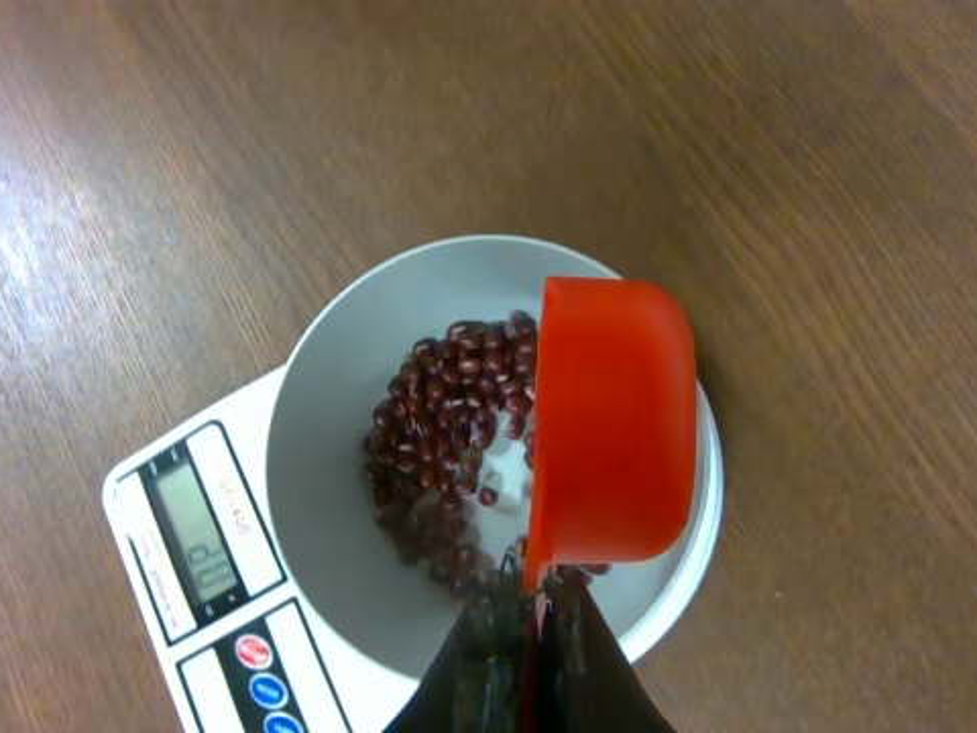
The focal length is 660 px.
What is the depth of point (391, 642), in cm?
17.7
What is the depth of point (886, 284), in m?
0.258
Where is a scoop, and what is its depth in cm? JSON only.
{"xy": [617, 365], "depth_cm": 11.3}
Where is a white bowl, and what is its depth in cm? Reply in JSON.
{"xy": [463, 277], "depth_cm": 20.0}
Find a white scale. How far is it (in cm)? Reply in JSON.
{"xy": [259, 664], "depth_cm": 23.4}
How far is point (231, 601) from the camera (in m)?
0.240
